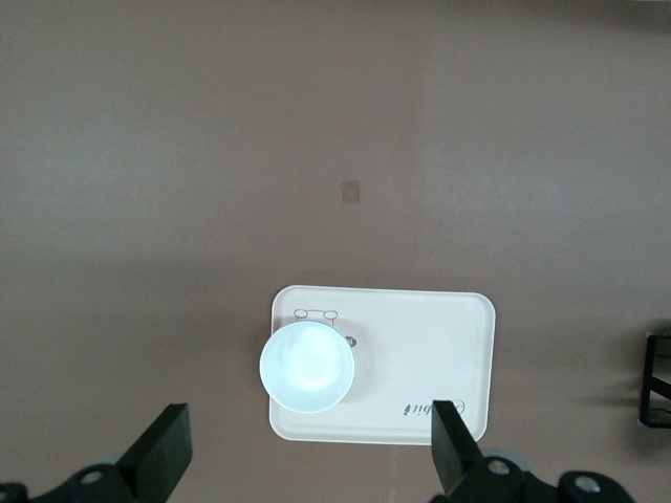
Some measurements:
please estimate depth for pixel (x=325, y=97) About 53.9 centimeters.
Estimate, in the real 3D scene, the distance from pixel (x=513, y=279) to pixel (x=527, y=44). About 31.4 centimeters.
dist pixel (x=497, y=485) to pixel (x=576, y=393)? About 58.1 centimeters.
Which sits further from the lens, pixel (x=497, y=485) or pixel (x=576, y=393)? Pixel (x=576, y=393).
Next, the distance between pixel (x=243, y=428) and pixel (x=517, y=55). About 63.5 centimeters.
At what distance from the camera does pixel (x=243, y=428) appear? About 57.5 centimeters.
